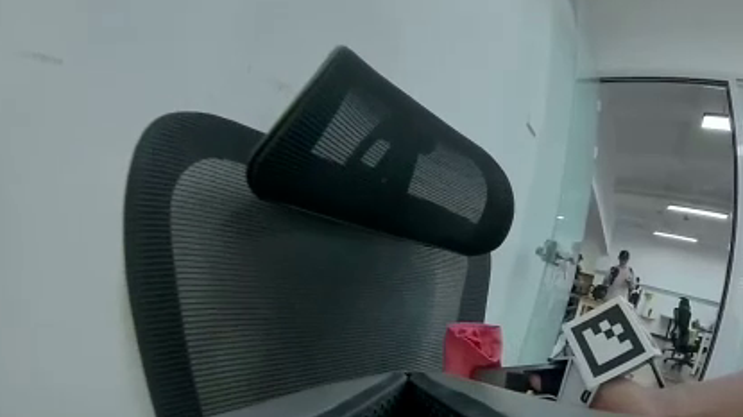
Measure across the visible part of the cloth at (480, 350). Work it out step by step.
Physical span ≈ 6.8 cm
Endpoints: (444, 350), (502, 350)
Apparent span = 502 − 444 = 58 px
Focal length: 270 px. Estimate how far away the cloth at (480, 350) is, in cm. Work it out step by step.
Depth = focal length × physical span ÷ apparent span = 270 × 6.8 ÷ 58 = 31.7 cm
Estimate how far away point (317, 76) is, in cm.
17.8
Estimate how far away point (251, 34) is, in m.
0.261
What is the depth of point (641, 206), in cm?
478.1
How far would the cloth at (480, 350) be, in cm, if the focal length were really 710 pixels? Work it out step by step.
Depth = focal length × physical span ÷ apparent span = 710 × 6.8 ÷ 58 = 83.2 cm
